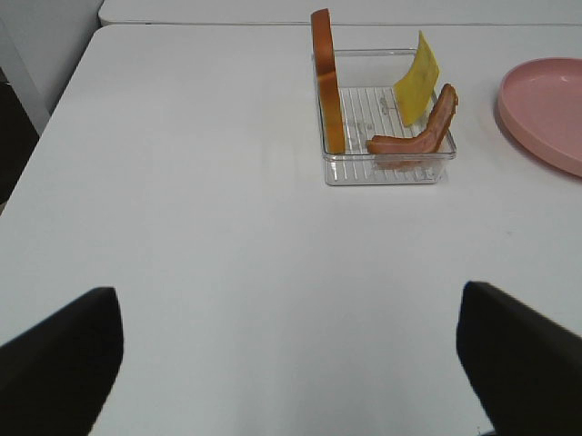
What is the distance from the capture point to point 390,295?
39.6 centimetres

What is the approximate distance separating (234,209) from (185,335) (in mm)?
138

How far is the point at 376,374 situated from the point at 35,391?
308mm

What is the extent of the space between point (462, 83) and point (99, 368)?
0.60m

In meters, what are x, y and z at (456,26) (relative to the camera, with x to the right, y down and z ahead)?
(0.257, -0.264, 0.696)

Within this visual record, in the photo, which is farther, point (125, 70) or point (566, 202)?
point (125, 70)

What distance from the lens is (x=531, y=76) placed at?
1.924 ft

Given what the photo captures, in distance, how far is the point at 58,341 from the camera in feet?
0.29

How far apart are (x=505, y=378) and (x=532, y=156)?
1.575 ft

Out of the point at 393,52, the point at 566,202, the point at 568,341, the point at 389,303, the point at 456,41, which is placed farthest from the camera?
the point at 456,41

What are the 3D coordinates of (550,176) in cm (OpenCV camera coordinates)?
(28.5, -2.3, 49.3)

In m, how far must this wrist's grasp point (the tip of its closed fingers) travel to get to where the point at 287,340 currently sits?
0.26

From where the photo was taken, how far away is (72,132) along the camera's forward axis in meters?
0.53

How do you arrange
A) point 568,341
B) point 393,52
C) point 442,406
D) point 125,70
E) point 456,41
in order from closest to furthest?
1. point 568,341
2. point 442,406
3. point 393,52
4. point 125,70
5. point 456,41

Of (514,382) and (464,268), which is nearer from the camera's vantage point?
(514,382)

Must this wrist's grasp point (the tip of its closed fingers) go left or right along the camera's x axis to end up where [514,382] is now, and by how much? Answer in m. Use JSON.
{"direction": "right", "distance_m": 0.048}

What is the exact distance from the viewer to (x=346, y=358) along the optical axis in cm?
35.8

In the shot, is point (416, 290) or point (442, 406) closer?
point (442, 406)

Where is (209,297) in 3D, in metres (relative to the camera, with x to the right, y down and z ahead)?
(-0.069, 0.087, 0.392)

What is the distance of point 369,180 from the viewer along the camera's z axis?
48.1 cm

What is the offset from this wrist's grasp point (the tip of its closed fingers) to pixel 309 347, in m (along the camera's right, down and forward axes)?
(0.017, 0.089, 0.243)

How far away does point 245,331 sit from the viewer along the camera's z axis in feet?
1.22

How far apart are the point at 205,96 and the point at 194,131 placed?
68mm

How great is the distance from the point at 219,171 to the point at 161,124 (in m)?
0.11

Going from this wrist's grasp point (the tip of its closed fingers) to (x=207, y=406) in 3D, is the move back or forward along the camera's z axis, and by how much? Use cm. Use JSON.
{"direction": "forward", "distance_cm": 21.3}

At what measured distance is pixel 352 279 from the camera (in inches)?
16.01

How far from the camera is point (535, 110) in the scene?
1.832 feet
